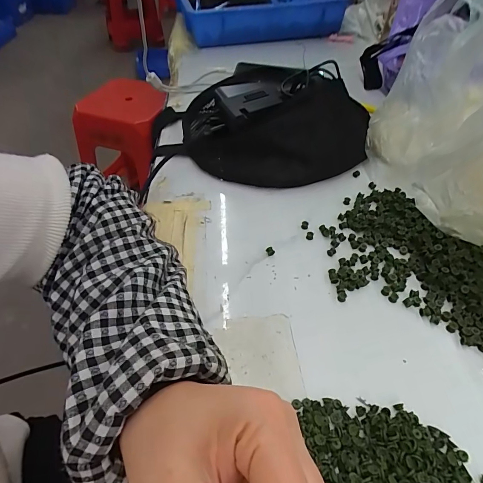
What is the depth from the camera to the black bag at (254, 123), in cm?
44.4
